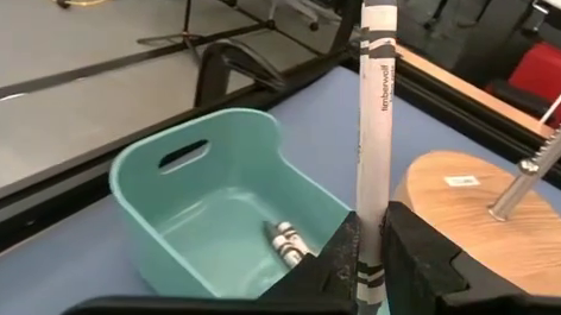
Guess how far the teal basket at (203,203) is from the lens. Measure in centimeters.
It's about 23.7 cm away.

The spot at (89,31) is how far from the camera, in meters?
It's about 1.981 m away.

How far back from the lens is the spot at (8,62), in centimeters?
Somewhere near 162.9 cm.

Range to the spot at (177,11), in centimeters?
243.3 cm from the camera.

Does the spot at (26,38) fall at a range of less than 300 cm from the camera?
yes

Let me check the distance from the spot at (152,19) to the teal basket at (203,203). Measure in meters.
The distance is about 2.281 m.

